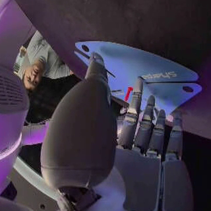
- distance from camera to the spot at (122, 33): 8.0 centimetres
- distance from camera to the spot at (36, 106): 130.9 centimetres
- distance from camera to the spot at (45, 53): 72.5 centimetres
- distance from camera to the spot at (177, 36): 4.7 centimetres
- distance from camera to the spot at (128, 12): 5.5 centimetres
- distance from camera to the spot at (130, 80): 16.6 centimetres
